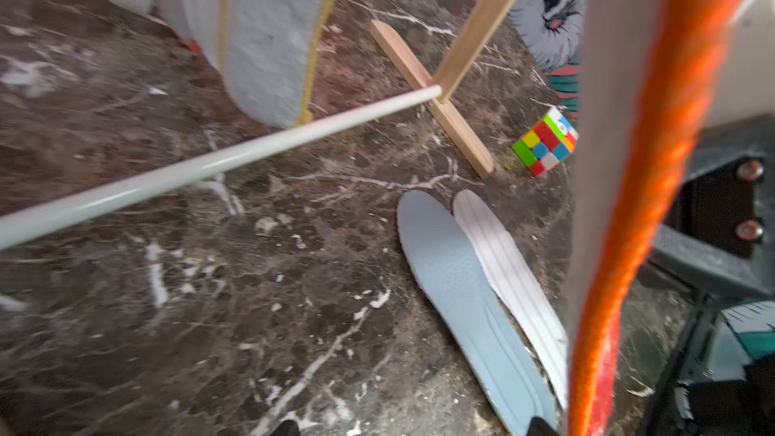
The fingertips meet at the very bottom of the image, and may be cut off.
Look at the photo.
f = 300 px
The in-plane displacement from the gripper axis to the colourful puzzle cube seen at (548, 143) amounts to 0.187 m to the right and 0.037 m up.
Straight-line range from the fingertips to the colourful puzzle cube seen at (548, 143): 0.415 m.
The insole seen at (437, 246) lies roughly 0.209 m from the fingertips.
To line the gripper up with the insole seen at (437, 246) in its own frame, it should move 0.026 m to the right and 0.032 m down.
